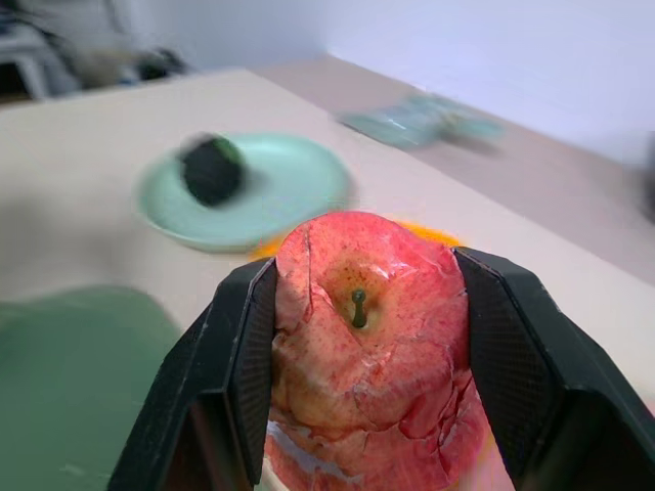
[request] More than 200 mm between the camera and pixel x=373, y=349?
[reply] No.
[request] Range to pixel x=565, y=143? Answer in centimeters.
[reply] 49.2 cm.
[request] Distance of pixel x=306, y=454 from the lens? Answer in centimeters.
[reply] 8.5 cm.
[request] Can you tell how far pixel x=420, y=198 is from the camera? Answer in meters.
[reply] 0.397 m.
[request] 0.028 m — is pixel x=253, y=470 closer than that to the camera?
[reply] No.
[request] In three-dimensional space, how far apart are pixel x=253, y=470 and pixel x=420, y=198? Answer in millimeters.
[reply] 357 mm.
